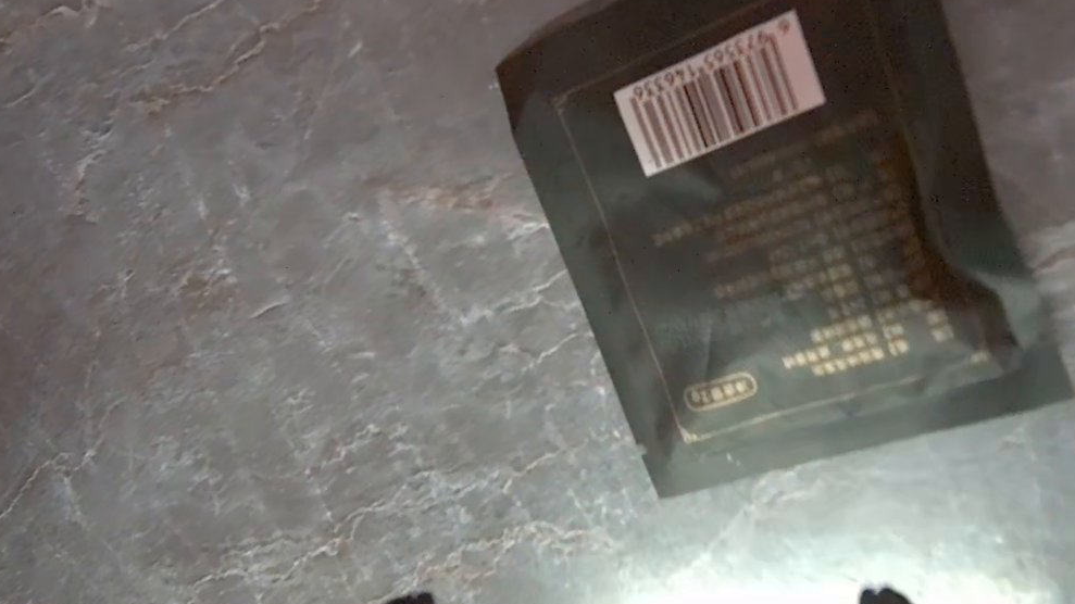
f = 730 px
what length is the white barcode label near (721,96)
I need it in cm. 4
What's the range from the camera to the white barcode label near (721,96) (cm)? 14
